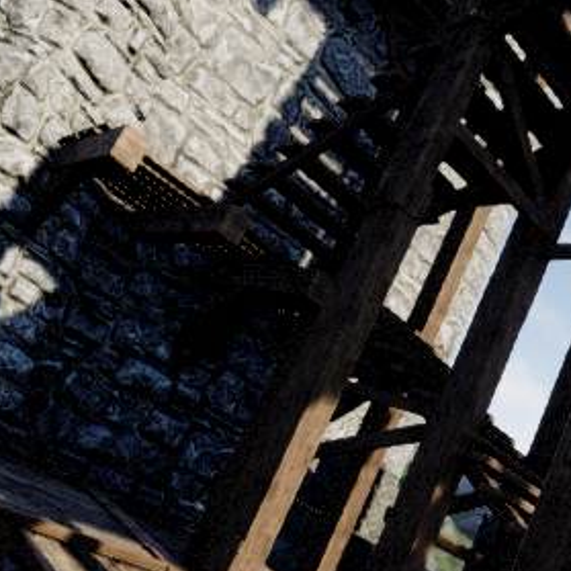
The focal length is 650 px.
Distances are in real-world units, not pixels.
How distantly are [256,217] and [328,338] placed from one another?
548 cm

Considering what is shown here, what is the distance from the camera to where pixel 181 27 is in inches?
352

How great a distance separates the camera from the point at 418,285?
1212cm

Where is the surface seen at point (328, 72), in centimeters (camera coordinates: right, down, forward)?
(65, -338, 1052)

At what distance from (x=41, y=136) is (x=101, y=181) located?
995 mm

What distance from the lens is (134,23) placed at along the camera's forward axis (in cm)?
832

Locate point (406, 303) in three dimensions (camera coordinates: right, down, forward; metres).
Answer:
(2.14, 0.34, 11.97)

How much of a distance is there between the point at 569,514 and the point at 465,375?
327cm

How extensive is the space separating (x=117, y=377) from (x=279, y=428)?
4.36 m

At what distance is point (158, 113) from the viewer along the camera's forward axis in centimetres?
883

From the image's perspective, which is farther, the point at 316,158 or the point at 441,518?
the point at 316,158

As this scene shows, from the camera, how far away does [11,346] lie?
738 centimetres

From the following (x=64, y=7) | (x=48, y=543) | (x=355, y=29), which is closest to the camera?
(x=48, y=543)

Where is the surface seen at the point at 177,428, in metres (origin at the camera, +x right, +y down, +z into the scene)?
(-1.53, 2.00, 9.04)

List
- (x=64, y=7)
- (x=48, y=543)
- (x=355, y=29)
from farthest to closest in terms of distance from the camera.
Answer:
(x=355, y=29), (x=64, y=7), (x=48, y=543)

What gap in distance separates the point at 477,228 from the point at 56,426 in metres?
6.08

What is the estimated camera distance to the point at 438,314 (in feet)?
28.6

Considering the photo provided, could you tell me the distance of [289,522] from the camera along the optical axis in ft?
32.3

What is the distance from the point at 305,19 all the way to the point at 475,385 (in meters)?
6.86

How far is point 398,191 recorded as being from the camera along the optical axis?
488cm

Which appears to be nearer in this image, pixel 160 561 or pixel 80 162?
pixel 160 561

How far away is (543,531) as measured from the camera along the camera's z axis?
8.25ft

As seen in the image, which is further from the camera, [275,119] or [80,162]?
[275,119]
